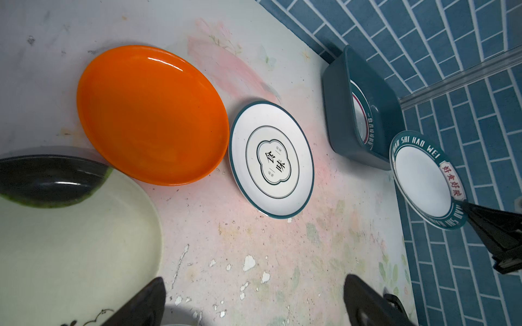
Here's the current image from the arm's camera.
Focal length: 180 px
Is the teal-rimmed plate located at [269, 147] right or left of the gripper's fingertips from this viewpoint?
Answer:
right
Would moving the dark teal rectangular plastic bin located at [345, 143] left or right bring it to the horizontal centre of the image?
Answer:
left
